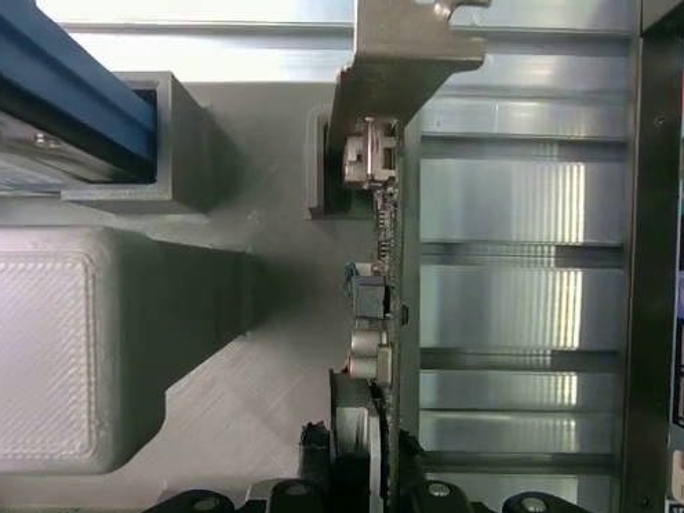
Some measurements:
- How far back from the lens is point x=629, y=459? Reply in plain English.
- It's 18.7 cm away.
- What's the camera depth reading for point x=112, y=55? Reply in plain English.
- The camera is 20.6 cm from point x=112, y=55.
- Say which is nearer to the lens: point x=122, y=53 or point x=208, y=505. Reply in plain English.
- Point x=208, y=505 is nearer the lens.
